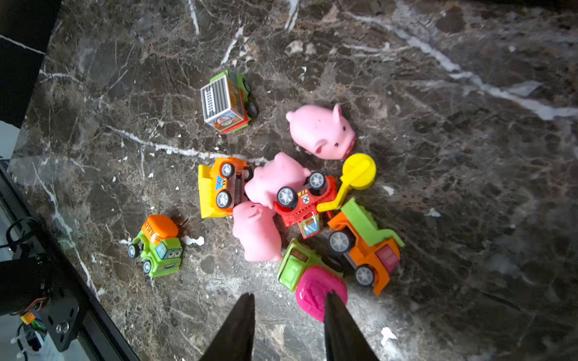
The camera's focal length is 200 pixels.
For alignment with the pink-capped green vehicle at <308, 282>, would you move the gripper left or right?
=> Right!
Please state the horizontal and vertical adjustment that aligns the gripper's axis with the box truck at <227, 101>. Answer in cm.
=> Aligning the claw with the box truck at <227, 101> in the gripper's own frame takes 4.6 centimeters left and 7.2 centimeters up.
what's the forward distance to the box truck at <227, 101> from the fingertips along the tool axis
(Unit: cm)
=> 10.0 centimeters or so.
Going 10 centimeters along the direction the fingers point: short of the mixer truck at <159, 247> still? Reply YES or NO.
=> NO.
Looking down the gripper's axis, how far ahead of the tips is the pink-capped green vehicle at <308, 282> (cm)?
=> About 2.2 centimeters along the axis.
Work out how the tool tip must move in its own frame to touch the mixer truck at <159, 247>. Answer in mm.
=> It's 116 millimeters left, 42 millimeters down and 78 millimeters forward in the gripper's frame.
